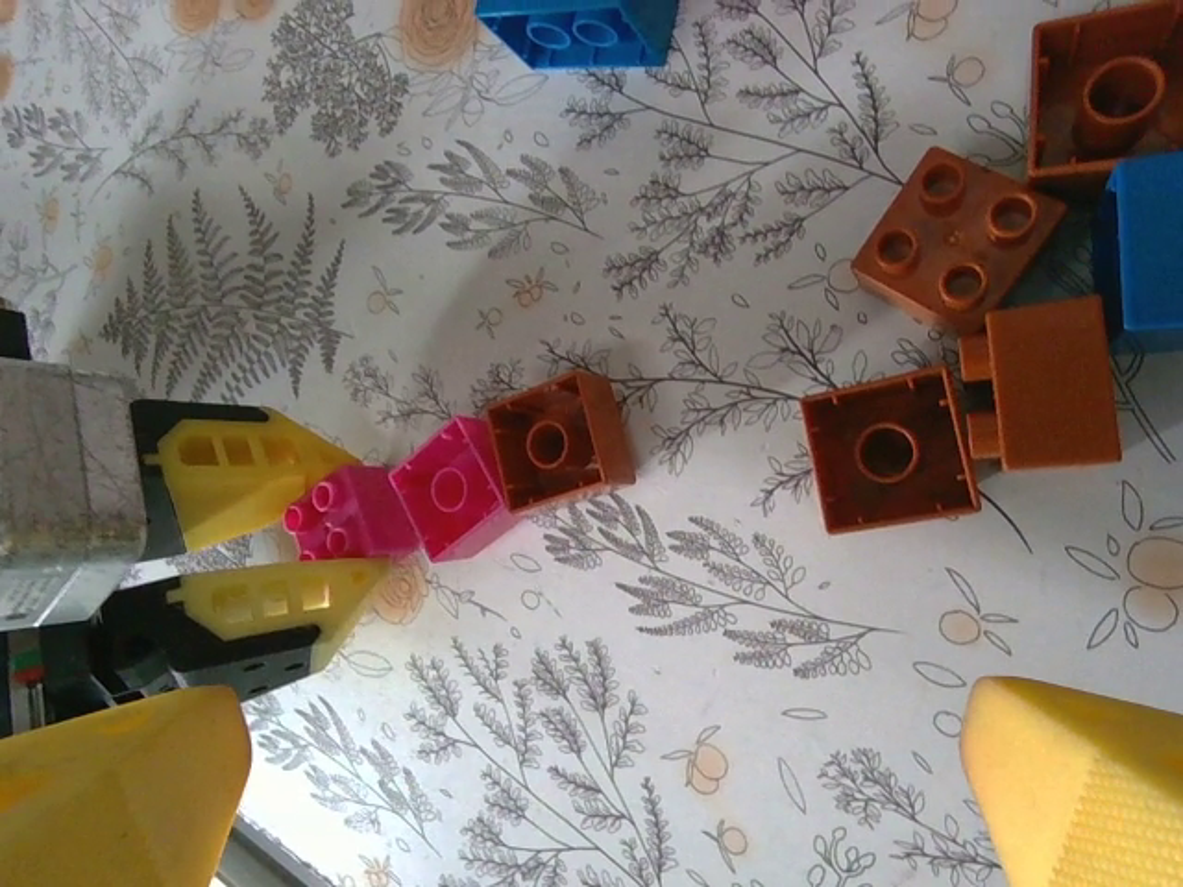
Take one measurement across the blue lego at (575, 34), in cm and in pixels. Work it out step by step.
Actual span: about 5.2 cm
Edges: (496, 34), (671, 34)
Span in pixels = 671 - 496 = 175 px
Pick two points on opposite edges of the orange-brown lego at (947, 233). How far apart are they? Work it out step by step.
Actual span: about 3.1 cm
Edges: (896, 199), (1015, 280)
Span in pixels = sqrt((1015 - 896)^2 + (280 - 199)^2) = 144 px
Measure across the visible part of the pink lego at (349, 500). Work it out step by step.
Actual span: about 2.8 cm
Edges: (349, 466), (351, 557)
Span in pixels = sqrt((351 - 349)^2 + (557 - 466)^2) = 91 px
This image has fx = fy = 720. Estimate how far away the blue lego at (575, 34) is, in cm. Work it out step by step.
Depth = focal length * actual span / span in pixels = 720 * 5.2 / 175 = 21.4 cm
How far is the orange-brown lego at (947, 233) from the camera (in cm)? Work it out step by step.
Depth = focal length * actual span / span in pixels = 720 * 3.1 / 144 = 15.5 cm
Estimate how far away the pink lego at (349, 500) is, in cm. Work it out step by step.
Depth = focal length * actual span / span in pixels = 720 * 2.8 / 91 = 22.2 cm
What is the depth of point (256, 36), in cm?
29.7
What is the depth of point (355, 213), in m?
0.264
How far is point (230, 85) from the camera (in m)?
0.303
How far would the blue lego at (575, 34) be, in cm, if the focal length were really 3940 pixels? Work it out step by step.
Depth = focal length * actual span / span in pixels = 3940 * 5.2 / 175 = 117.1 cm
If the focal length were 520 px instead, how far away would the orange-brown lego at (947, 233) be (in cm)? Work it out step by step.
Depth = focal length * actual span / span in pixels = 520 * 3.1 / 144 = 11.2 cm
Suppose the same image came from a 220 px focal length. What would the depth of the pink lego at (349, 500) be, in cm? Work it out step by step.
Depth = focal length * actual span / span in pixels = 220 * 2.8 / 91 = 6.8 cm
